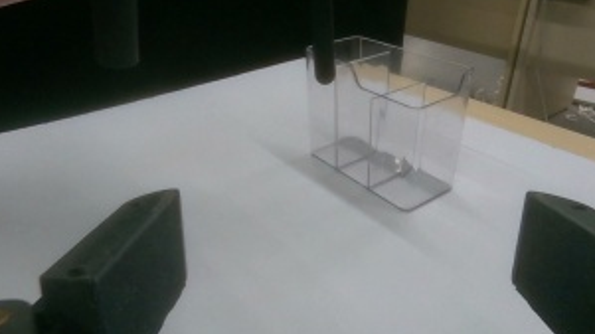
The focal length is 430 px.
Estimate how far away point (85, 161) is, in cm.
41.6
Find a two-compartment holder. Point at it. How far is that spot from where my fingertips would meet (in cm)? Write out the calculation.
Where the fingertips would meet: at (343, 209), depth ≈ 11.2 cm
Two-compartment holder: at (396, 129), depth ≈ 30.5 cm
Forward = object depth − fingertip depth = 30.5 − 11.2 = 19.3 cm
Right of the fingertips ≈ 5.3 cm
Down from the fingertips ≈ -4.5 cm
Total distance = √(forward² + right² + down²) = √(19.3² + 5.3² + (-4.5)²) = 20.5 cm
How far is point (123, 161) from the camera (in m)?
0.415
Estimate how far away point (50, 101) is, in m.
0.716
